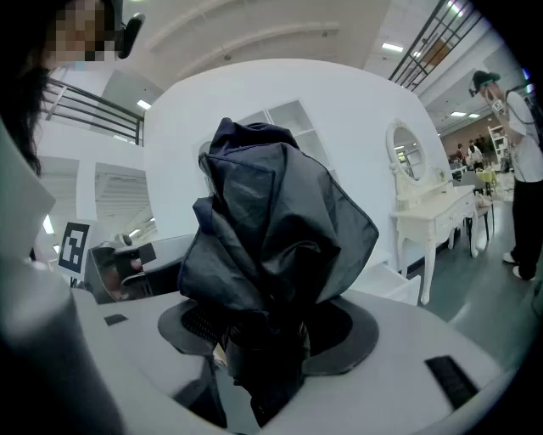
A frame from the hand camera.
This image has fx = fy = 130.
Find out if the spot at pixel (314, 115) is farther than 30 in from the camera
yes
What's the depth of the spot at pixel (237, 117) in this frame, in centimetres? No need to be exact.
104 cm
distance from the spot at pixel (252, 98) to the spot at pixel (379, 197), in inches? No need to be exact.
60 in
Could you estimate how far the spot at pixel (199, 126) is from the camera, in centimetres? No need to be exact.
111 cm
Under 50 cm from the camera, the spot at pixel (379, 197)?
no
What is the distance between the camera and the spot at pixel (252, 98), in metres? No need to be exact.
0.98 m
